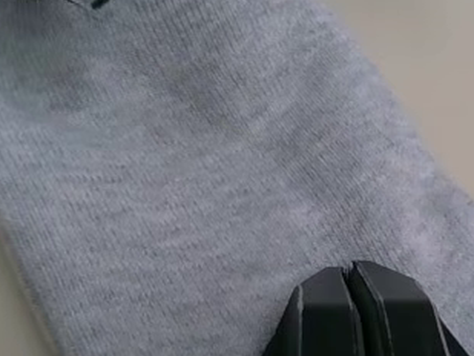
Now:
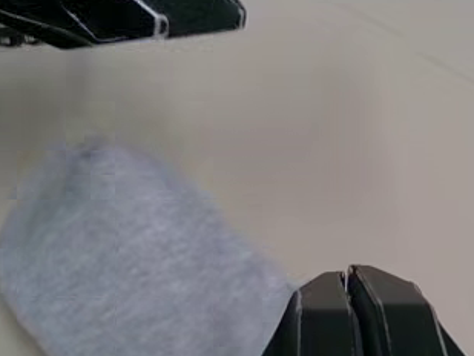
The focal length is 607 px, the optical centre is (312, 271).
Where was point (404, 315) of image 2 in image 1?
on the gripper
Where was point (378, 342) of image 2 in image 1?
on the gripper
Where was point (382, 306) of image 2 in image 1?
on the gripper
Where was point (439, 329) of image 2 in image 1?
on the gripper
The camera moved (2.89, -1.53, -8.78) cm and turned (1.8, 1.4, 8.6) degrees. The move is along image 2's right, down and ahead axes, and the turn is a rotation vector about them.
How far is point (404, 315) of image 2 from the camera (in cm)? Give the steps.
Same point in image 1: it moves with the camera, so can't triangulate
Depth by eye ≈ 7.3 cm
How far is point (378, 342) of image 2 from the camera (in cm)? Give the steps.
Same point in image 1: it moves with the camera, so can't triangulate
Depth by eye ≈ 7.0 cm
